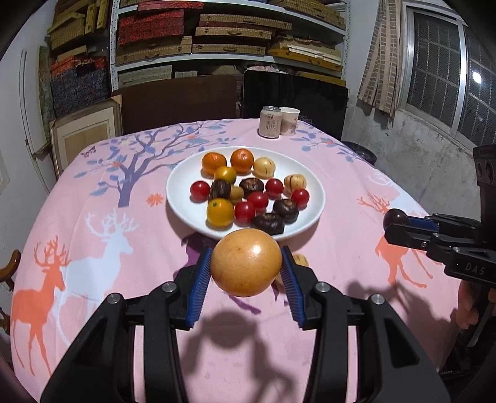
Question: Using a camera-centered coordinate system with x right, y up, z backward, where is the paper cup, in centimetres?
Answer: (13.8, 27.6, -52.5)

